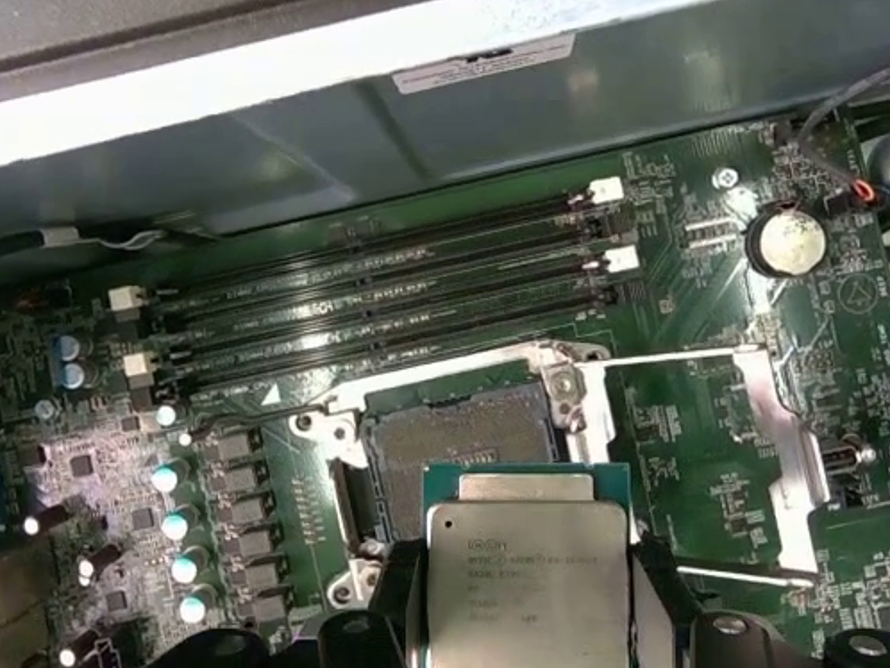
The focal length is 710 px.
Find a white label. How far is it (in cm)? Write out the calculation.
Position in the image: (465, 74)
Endpoints: (396, 84), (572, 44)
Size in pixels = √((572 - 396)² + (84 - 44)²) = 180 px
Real size ≈ 3.0 cm
Depth = focal length × real size / size in pixels = 710 × 3.0 / 180 = 11.8 cm
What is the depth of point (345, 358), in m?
0.23
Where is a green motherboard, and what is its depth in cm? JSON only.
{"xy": [131, 365], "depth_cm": 20.9}
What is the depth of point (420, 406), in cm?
22.2
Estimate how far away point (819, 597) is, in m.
0.22
